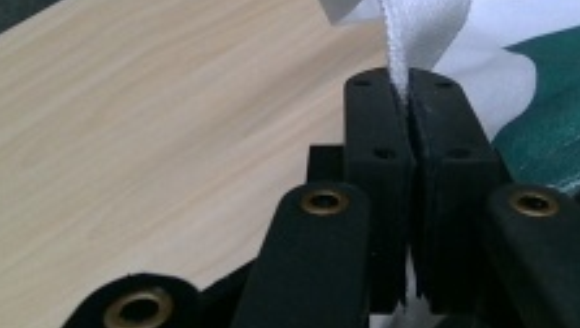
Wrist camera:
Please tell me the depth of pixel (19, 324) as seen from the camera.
Its depth is about 31.8 centimeters.
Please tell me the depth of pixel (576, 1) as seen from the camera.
Estimated at 22.3 centimeters.
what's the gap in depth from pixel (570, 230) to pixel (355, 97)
by 4.0 centimeters
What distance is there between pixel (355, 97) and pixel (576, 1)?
Somewhere around 16.9 centimeters.
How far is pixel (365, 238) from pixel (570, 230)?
I get 2.6 centimeters.
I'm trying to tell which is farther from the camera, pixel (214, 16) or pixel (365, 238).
The farther one is pixel (214, 16).
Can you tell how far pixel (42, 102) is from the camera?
About 37.7 centimeters from the camera.
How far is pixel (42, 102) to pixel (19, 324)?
13.6 centimeters
